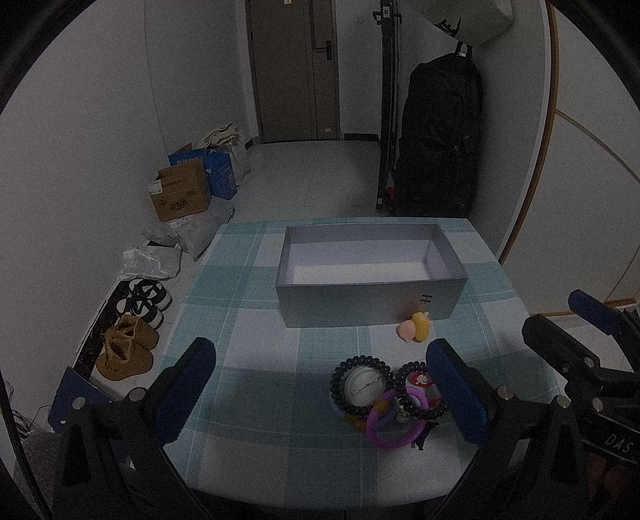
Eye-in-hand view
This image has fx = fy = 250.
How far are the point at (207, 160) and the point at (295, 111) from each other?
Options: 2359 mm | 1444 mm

1444 mm

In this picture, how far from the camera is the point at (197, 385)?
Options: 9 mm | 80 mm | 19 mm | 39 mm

80 mm

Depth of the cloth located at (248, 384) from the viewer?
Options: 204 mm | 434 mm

204 mm

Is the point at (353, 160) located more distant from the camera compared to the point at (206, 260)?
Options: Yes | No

Yes

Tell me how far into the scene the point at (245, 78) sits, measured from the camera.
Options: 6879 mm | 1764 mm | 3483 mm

1764 mm

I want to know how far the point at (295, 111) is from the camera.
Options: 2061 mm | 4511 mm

2061 mm

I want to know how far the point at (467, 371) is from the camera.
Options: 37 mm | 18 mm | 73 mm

73 mm

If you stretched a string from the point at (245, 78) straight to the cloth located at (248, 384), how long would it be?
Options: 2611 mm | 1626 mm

2611 mm

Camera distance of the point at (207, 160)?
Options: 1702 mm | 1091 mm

1091 mm

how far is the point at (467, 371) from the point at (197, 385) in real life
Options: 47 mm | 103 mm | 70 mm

103 mm

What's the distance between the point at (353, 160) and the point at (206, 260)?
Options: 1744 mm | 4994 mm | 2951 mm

1744 mm

